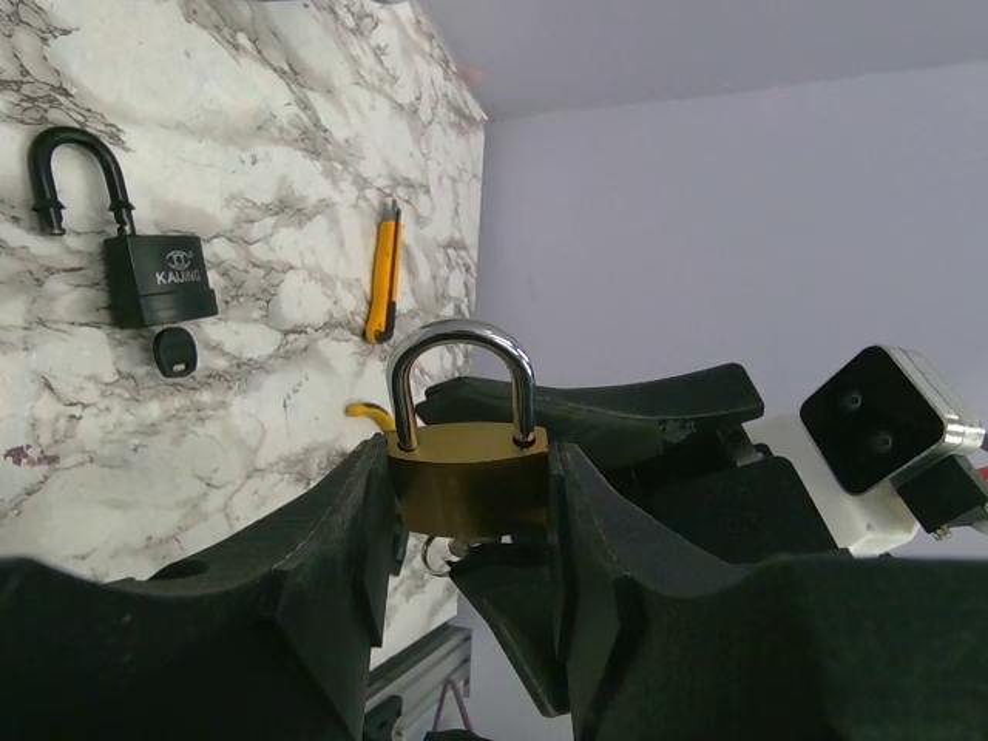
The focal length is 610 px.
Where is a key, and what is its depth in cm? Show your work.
Pixel: (173, 354)
Edges: (175, 326), (175, 377)
Size in pixels = 377 - 326 = 51 px
Actual size: about 2.9 cm
Distance from the camera = focal length * actual size / size in pixels = 610 * 2.9 / 51 = 34.7 cm
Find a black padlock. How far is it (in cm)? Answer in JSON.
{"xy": [156, 278], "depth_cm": 31.8}
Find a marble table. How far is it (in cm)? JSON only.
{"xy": [278, 186], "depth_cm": 44.9}
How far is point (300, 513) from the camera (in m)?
0.095
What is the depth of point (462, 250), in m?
0.811
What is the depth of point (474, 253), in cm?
85.7
